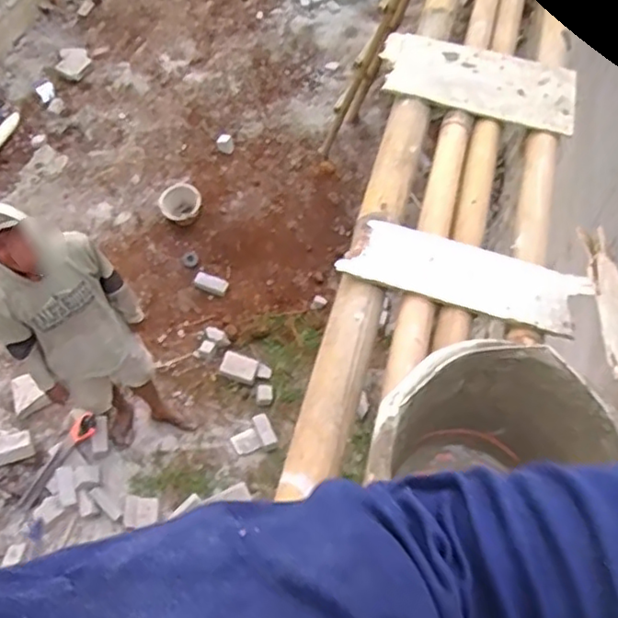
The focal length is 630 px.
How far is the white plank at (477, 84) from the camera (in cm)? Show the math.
Edge pixels: (380, 56), (575, 102)
Real size ~ 40.0 cm
Size in pixels = sqrt((575 - 380)**2 + (102 - 56)**2) = 200 px
Depth = focal length * real size / size in pixels = 630 * 40.0 / 200 = 126.0 cm
